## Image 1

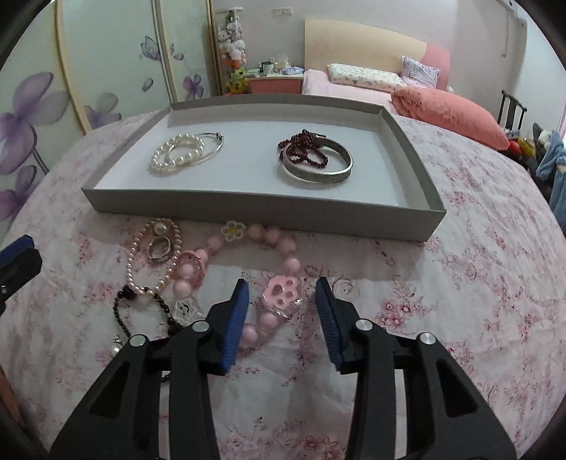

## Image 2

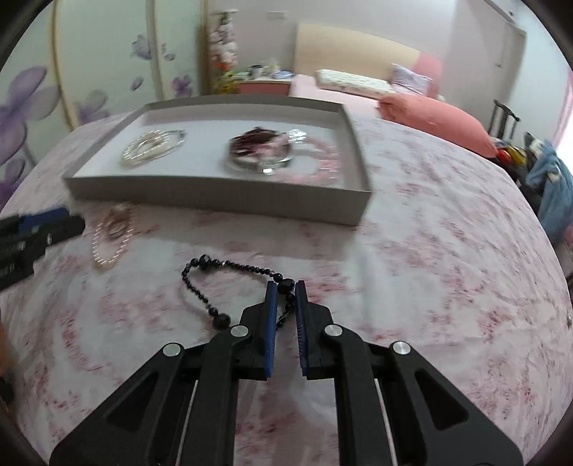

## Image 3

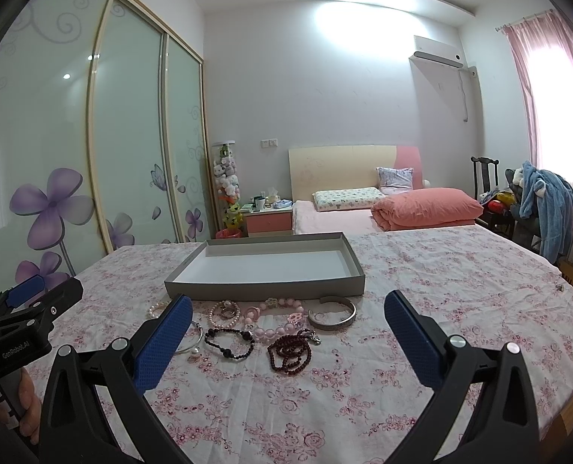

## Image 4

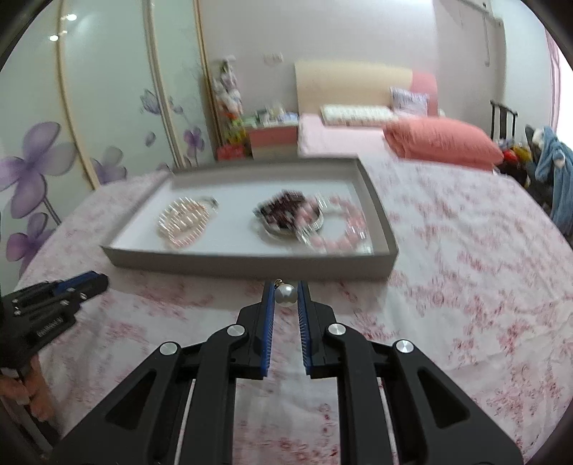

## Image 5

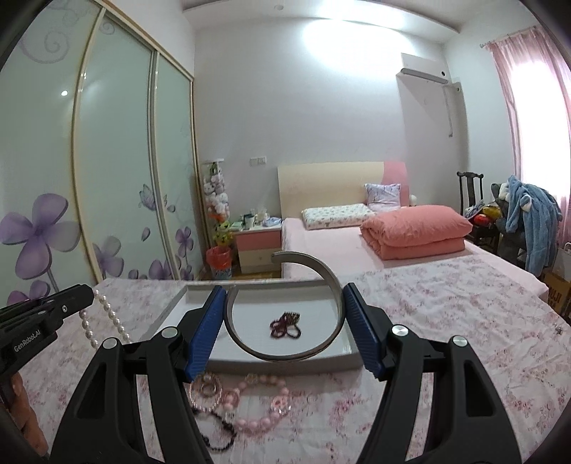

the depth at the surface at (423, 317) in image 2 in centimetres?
11.9 centimetres
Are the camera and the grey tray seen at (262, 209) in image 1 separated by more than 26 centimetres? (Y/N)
N
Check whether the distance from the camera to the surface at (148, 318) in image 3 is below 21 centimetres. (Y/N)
N
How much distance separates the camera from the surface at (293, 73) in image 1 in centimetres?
154.6 centimetres
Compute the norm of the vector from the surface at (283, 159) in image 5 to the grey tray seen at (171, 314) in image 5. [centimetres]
213.3 centimetres
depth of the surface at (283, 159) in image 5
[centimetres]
227.0 centimetres
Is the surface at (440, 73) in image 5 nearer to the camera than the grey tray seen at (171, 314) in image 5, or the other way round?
The grey tray seen at (171, 314) in image 5
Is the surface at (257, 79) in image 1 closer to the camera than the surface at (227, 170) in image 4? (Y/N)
N
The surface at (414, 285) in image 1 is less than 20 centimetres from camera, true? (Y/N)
Y
